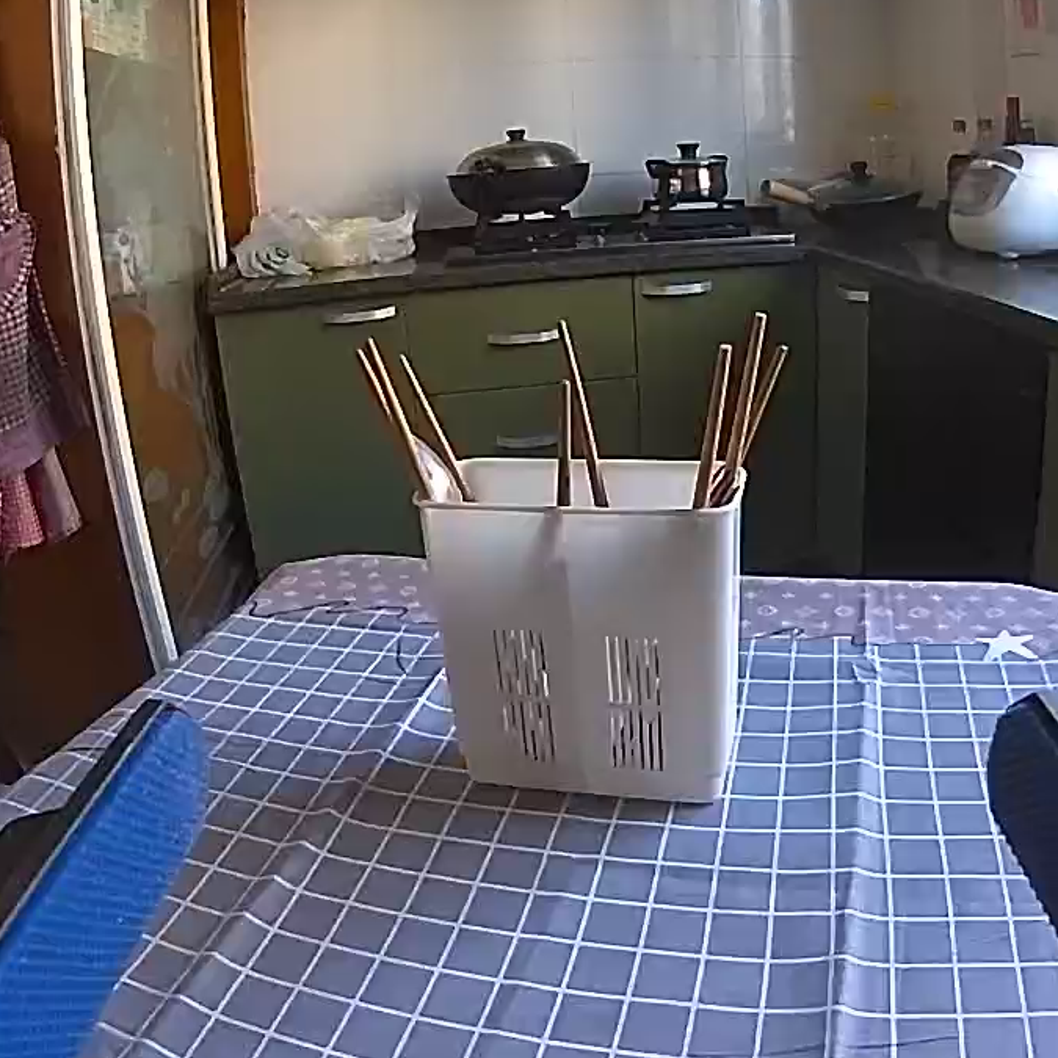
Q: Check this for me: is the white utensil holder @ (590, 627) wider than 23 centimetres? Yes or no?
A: no
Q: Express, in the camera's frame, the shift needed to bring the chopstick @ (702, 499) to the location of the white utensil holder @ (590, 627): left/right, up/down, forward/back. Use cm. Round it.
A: left: 5 centimetres / down: 6 centimetres / forward: 2 centimetres
